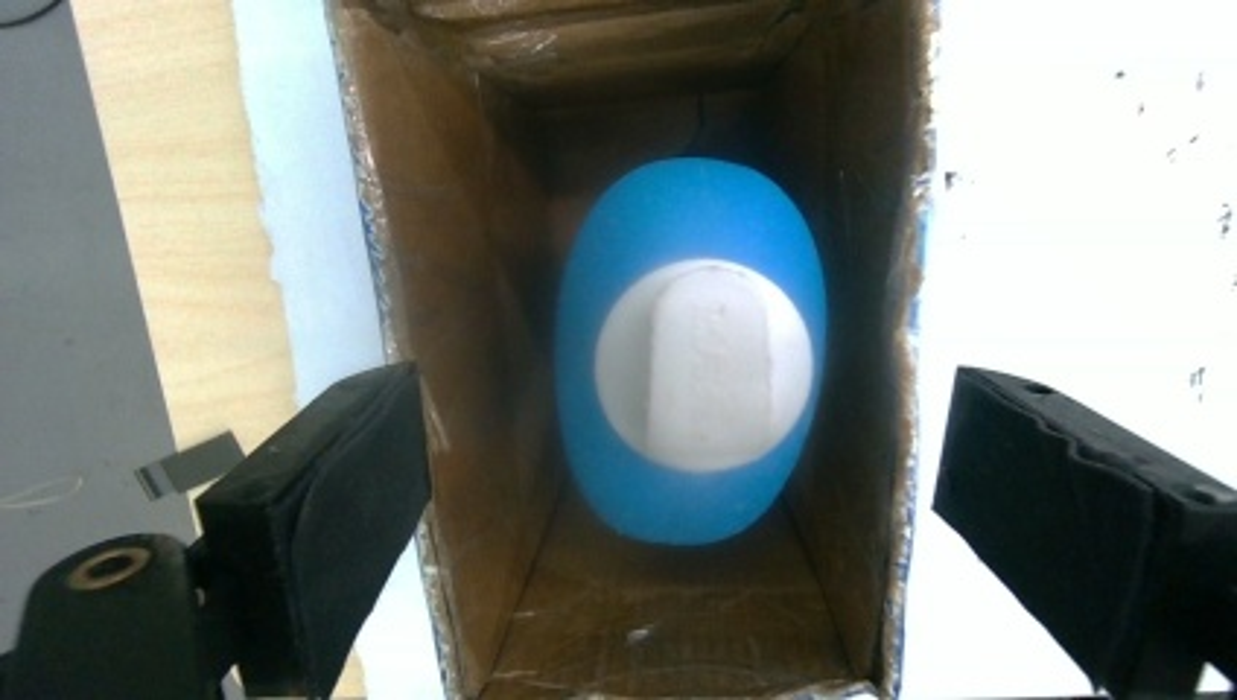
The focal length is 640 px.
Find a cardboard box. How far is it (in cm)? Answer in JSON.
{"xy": [471, 138], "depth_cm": 17.1}
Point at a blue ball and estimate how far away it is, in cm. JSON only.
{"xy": [689, 328], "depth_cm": 8.6}
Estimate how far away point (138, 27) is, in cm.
28.9
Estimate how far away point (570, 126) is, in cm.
27.0
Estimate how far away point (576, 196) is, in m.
0.276
